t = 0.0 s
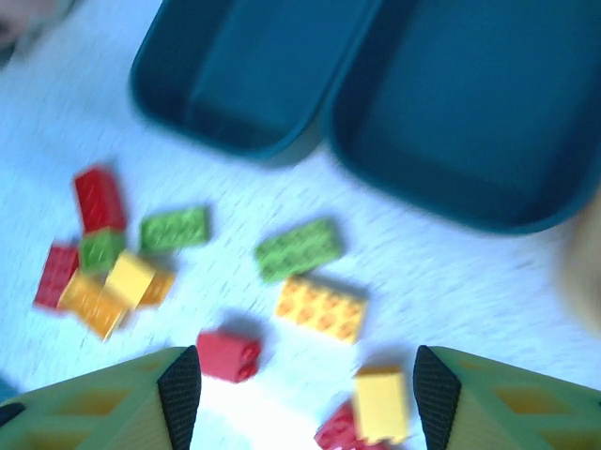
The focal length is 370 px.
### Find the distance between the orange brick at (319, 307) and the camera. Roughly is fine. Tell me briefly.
The depth is 27cm.

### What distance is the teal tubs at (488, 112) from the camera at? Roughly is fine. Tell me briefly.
Somewhere near 28cm.

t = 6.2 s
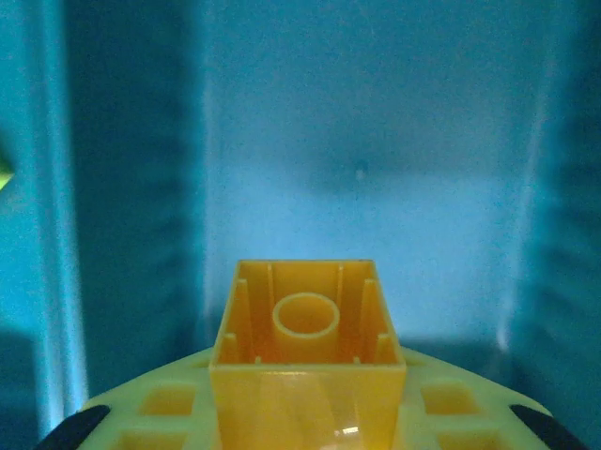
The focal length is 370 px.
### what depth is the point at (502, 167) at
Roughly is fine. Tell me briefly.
14cm from the camera.

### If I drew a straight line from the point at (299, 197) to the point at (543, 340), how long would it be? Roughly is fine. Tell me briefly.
It's about 11cm.

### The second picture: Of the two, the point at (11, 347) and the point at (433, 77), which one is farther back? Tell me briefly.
the point at (11, 347)

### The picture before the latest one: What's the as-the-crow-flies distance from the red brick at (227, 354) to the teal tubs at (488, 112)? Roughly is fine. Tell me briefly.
They're about 27cm apart.

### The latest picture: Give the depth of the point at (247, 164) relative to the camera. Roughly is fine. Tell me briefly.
15cm or so.

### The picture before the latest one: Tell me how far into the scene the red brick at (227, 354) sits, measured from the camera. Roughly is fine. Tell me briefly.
Approximately 27cm.

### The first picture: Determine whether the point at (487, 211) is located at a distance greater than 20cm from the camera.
yes

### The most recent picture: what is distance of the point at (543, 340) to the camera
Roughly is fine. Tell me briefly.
It's about 13cm away.

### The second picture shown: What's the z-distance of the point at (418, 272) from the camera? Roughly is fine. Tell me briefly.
The point at (418, 272) sits about 15cm away.

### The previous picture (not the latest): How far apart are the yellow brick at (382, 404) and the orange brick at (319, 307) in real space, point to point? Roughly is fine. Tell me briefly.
Around 8cm.

